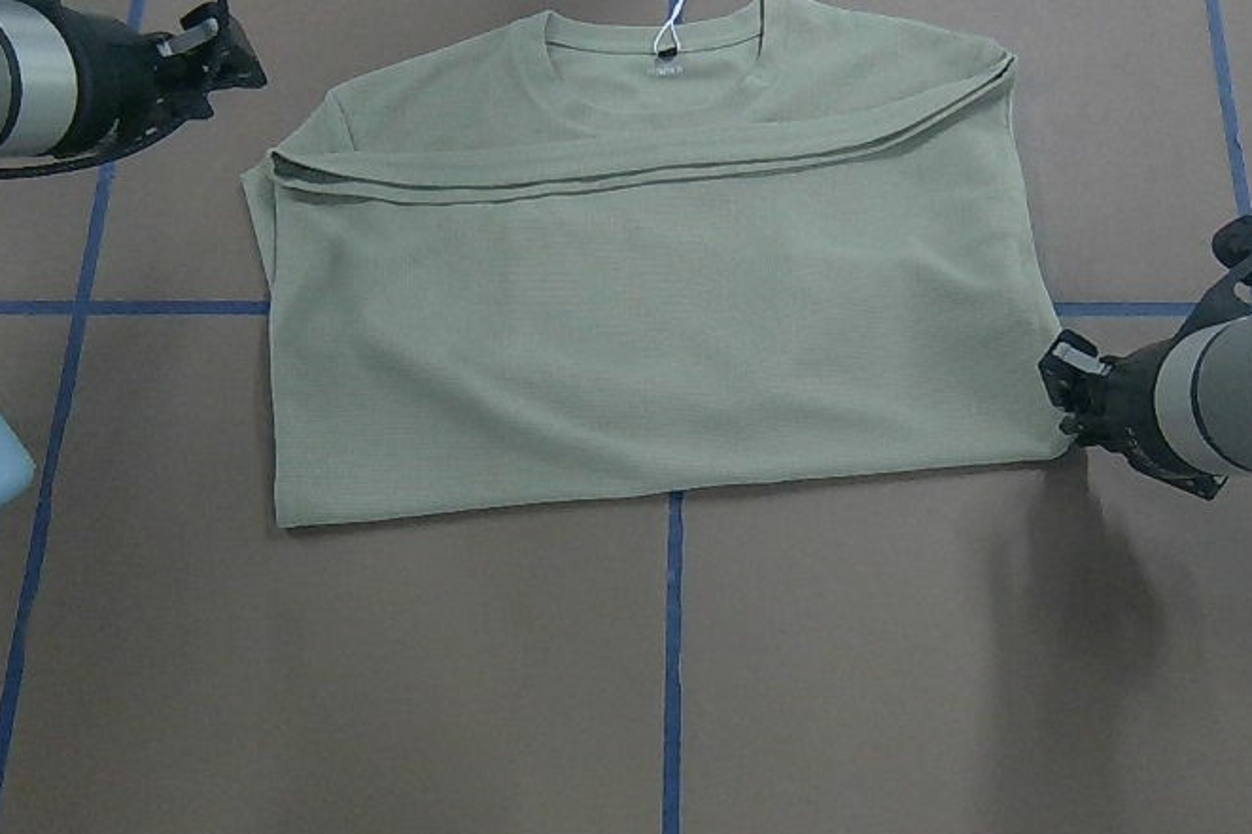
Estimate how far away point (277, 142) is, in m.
0.93
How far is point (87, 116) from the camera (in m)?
0.67
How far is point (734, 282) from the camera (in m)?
0.89
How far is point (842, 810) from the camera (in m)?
0.79
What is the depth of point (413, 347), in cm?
84.7
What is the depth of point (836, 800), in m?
0.79
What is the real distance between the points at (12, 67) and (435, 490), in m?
0.34
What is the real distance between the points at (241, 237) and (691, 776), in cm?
48.1
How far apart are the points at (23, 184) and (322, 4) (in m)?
0.25
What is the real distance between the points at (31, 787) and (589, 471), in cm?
38.1
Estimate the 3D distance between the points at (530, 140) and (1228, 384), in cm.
53.6
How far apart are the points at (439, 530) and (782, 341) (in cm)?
25.3
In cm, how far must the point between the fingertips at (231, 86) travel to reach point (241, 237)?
12.0
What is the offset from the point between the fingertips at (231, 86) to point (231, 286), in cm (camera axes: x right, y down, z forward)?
-2.5, 11.6, 7.0
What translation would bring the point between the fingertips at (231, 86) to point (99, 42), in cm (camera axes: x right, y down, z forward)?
-0.7, 2.6, -16.5
